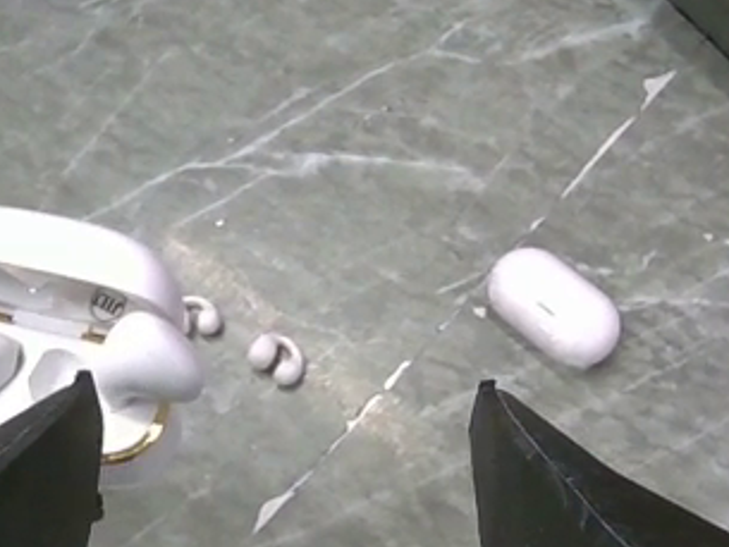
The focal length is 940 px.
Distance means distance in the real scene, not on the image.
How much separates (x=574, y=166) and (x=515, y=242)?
0.178 feet

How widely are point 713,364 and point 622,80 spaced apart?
16.2 centimetres

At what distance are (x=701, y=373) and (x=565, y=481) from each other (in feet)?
1.241

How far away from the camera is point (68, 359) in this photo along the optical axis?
0.543 feet

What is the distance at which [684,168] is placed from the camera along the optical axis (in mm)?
495

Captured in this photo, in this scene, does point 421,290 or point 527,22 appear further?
point 527,22

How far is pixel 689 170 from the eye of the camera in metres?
0.494

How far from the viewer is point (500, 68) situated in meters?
0.523

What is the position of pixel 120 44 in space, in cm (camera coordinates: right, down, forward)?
(-14.2, -13.3, 54.2)

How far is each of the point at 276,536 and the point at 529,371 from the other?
0.471 ft

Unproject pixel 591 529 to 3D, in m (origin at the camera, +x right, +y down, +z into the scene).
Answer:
(0.021, 0.024, 0.089)

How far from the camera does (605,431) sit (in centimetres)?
44.5

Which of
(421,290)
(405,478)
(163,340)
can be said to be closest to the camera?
(163,340)

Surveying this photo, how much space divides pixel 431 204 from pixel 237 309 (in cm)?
11.4

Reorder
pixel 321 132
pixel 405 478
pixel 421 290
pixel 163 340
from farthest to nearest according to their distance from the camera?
pixel 321 132 → pixel 421 290 → pixel 405 478 → pixel 163 340

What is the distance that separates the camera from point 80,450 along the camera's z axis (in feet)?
0.442

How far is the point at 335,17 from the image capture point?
54.1cm

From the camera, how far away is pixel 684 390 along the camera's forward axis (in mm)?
450

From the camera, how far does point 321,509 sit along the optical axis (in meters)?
0.436

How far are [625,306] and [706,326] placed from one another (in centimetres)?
3.9

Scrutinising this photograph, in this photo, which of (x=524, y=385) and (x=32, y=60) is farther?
(x=32, y=60)

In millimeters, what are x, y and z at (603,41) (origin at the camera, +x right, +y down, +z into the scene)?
(131, -127, 526)
